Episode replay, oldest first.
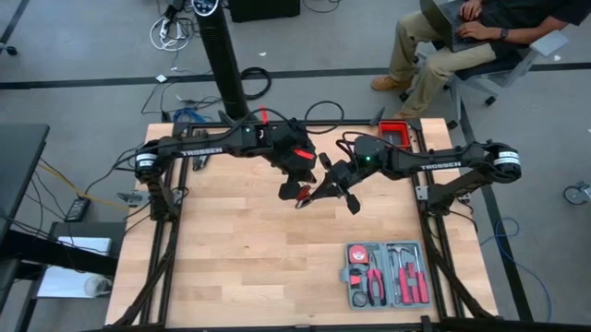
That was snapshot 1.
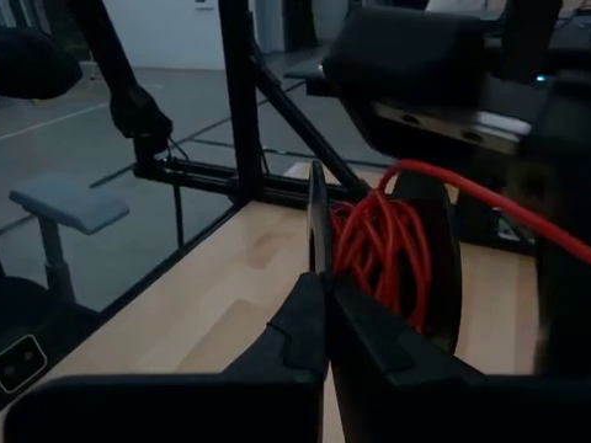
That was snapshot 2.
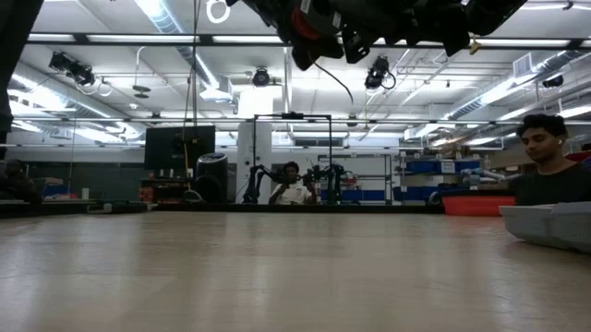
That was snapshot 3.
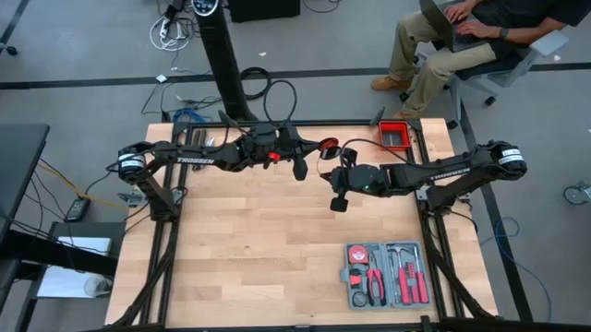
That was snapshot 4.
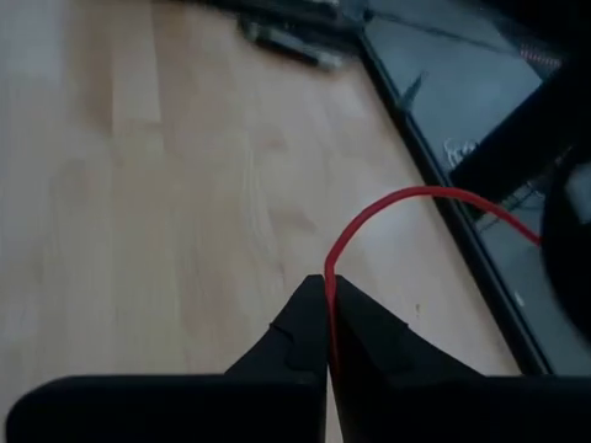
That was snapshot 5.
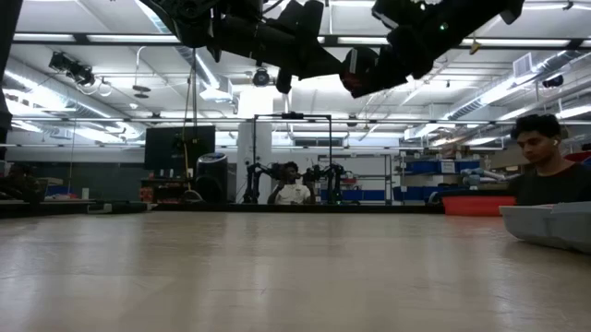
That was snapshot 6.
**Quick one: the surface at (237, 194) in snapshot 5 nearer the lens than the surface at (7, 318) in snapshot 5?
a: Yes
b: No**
b

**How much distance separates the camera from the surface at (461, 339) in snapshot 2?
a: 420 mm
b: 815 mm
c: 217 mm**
a

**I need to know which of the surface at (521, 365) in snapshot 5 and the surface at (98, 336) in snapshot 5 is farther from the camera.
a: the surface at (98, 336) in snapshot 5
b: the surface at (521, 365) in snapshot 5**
b

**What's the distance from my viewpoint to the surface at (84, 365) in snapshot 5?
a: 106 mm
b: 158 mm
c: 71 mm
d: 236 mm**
d

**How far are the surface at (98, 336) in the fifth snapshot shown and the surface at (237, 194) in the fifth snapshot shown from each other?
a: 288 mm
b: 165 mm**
b

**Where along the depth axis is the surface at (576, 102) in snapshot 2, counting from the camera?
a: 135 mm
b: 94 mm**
b

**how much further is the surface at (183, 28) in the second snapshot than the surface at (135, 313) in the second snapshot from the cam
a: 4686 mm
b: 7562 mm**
a

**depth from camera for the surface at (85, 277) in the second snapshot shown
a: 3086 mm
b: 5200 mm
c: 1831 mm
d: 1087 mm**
c

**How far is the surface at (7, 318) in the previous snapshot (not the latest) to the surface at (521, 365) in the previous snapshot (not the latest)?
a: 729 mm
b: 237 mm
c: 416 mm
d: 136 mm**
c

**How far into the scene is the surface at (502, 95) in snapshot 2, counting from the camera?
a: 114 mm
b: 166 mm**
a

